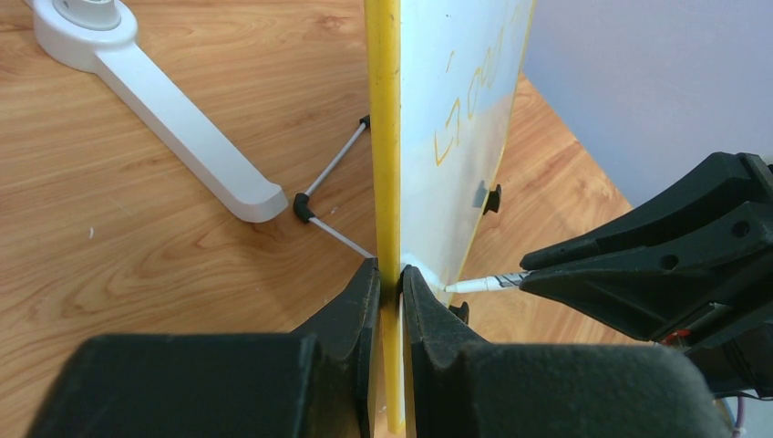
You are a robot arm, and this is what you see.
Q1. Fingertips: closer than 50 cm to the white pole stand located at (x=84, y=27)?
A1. Yes.

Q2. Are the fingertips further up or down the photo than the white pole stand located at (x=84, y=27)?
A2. Down.

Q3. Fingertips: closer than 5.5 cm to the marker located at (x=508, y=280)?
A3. No.

